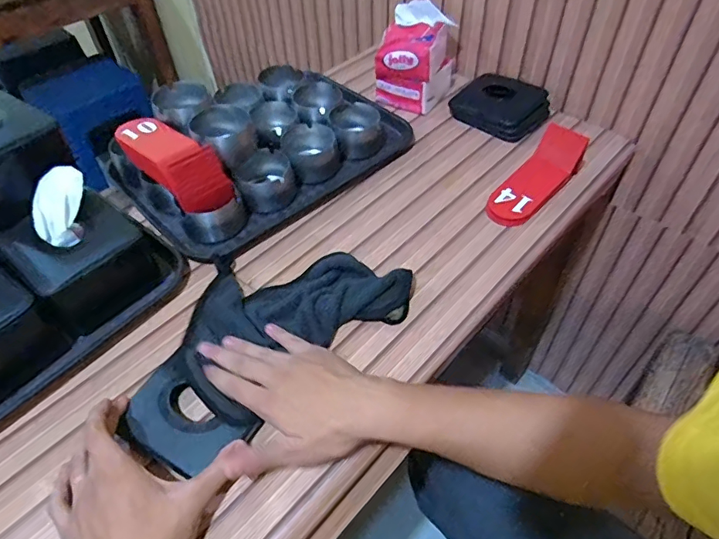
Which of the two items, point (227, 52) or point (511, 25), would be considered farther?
point (227, 52)

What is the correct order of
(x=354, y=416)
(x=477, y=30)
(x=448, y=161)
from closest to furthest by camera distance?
(x=354, y=416), (x=448, y=161), (x=477, y=30)

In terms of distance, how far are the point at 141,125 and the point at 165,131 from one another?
0.034m

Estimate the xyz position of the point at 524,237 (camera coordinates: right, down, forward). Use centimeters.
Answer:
(21.5, -4.2, 63.4)

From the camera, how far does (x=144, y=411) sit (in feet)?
1.564

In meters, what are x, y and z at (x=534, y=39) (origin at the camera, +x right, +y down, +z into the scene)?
(0.284, -0.373, 0.791)

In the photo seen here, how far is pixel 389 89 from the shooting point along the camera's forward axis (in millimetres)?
823

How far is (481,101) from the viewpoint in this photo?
0.784 meters

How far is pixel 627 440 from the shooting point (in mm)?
389

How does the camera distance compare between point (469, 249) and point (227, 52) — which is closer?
point (469, 249)

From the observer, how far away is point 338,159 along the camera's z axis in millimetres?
738

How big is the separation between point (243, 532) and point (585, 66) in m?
0.778

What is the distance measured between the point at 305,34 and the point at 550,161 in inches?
29.19

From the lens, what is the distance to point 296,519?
43.6cm

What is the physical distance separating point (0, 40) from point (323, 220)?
4.070 feet

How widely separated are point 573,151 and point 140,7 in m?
1.451

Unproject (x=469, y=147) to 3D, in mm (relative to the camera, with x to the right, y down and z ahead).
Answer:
(175, -194, 777)

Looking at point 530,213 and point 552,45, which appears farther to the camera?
point 552,45

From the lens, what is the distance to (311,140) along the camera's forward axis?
0.735 m

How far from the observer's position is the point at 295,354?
1.598 feet

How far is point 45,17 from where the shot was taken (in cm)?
137.8

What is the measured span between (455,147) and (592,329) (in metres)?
0.619

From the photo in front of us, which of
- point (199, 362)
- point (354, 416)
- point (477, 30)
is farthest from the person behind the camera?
point (477, 30)
